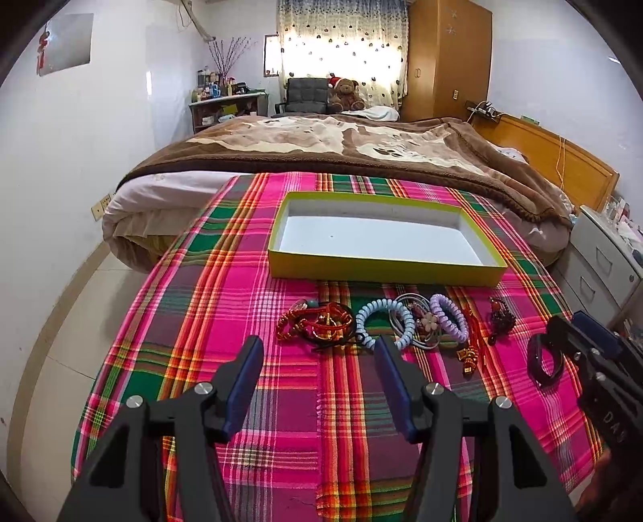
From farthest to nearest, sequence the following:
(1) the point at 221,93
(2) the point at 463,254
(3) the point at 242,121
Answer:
(1) the point at 221,93 > (3) the point at 242,121 > (2) the point at 463,254

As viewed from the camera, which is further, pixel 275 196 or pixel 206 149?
pixel 206 149

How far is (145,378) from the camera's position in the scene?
15.6 centimetres

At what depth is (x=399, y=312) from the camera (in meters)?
0.214

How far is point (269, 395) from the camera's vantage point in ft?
0.536

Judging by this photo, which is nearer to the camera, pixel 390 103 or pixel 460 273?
pixel 460 273

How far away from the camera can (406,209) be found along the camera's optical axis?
0.347 metres

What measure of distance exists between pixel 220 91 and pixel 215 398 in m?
2.859

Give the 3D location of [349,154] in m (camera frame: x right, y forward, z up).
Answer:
(0.112, 0.780, 0.422)

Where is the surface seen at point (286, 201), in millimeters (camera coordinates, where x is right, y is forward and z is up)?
(-43, 331, 104)

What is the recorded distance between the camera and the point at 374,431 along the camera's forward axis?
144mm

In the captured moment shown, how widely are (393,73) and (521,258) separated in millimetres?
2667

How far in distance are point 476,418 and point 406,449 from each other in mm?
101

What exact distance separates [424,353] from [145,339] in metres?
0.252

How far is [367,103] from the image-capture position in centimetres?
212.4

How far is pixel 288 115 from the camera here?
6.220ft

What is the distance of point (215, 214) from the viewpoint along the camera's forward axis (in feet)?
1.137

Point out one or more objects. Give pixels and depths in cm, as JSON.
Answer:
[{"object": "plaid cloth", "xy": [192, 321], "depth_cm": 20.6}]
